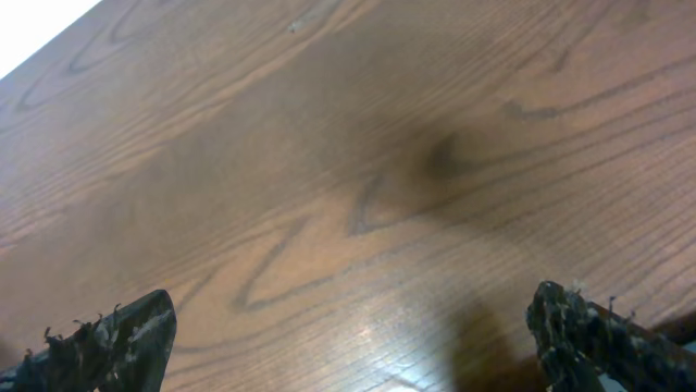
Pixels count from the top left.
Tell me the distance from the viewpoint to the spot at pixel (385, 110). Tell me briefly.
Looks like 13.8 inches.
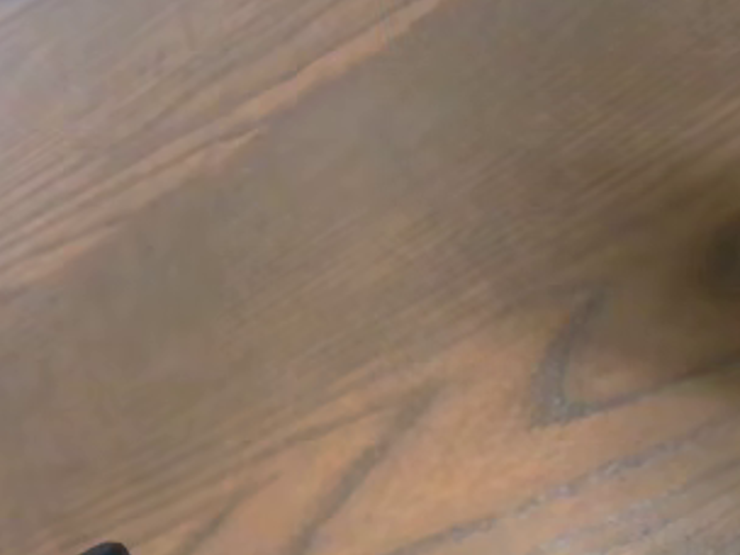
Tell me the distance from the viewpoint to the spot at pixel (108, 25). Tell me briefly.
Looks like 21.5 inches.
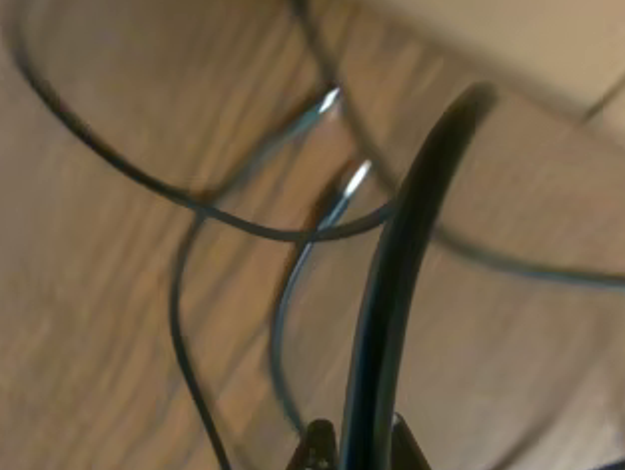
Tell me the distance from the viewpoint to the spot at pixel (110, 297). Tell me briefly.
Looks like 13.0 inches.
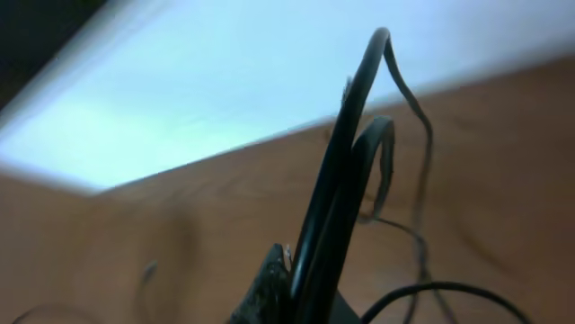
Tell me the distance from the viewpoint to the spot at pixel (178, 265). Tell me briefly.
Looks like 27.0 inches.
